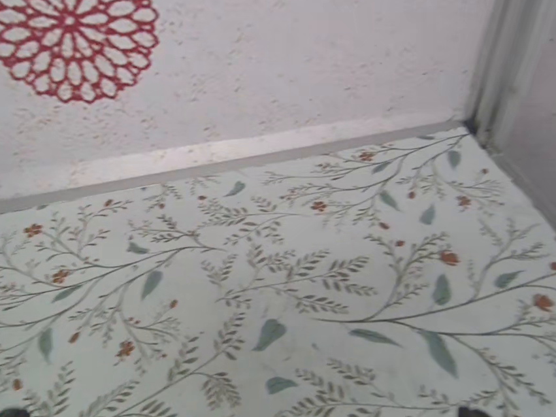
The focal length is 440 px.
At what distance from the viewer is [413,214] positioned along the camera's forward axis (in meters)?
0.44

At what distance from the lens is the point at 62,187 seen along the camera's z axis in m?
0.50

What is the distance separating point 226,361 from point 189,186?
20.0 centimetres

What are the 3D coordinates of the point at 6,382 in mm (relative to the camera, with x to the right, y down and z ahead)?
(-214, 127, 336)

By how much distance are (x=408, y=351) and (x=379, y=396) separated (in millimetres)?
42

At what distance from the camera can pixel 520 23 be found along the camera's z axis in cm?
47.2

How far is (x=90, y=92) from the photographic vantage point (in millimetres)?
453

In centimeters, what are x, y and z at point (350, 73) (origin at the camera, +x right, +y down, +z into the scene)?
(8.2, -14.7, 50.7)

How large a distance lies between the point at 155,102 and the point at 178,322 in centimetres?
23.5

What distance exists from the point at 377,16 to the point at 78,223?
378 millimetres

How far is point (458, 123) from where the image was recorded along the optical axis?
0.55 m

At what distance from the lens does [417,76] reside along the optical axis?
0.53m

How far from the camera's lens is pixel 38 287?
39.5 cm

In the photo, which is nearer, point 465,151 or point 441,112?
point 465,151

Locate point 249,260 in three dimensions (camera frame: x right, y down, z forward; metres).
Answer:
(-0.028, 0.044, 0.410)

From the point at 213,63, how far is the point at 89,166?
7.41 inches

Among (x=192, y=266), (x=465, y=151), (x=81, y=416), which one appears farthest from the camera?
(x=465, y=151)

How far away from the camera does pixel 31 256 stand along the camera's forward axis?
1.376 ft

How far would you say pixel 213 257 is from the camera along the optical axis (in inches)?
16.26

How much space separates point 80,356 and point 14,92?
26.7cm

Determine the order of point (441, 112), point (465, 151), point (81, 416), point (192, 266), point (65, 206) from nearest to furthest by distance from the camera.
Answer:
point (81, 416) → point (192, 266) → point (65, 206) → point (465, 151) → point (441, 112)

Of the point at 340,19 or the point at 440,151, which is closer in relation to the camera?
the point at 340,19

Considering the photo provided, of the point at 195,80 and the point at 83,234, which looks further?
the point at 195,80
